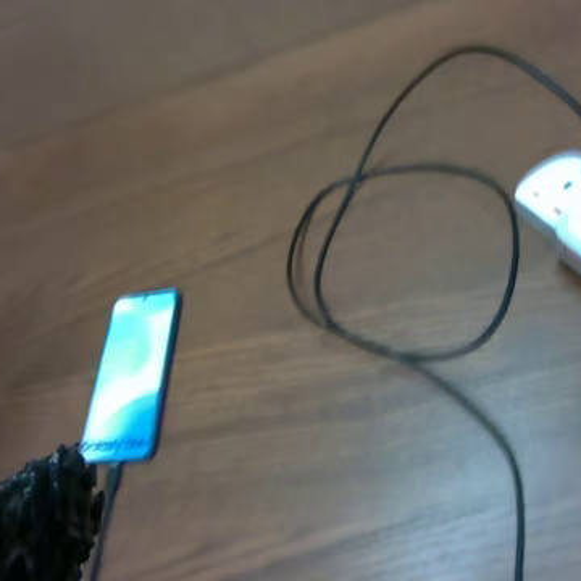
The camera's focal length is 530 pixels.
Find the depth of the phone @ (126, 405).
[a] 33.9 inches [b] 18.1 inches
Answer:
[b]
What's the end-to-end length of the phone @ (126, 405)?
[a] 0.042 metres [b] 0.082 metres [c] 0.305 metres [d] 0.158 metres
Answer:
[d]
